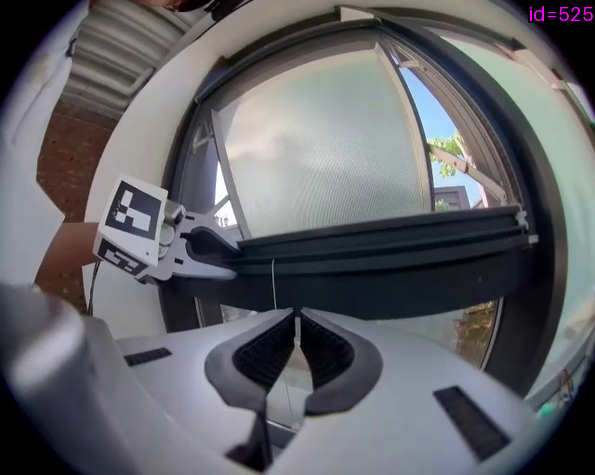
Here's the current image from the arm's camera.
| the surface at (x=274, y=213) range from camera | 60 cm |
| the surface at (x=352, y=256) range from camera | 16 cm |
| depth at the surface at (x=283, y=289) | 20 cm |
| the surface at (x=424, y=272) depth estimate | 13 cm |
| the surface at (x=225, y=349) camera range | 5 cm |
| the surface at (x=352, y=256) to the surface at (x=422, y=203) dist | 46 cm |
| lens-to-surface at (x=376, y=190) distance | 44 cm |
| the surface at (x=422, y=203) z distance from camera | 39 cm |
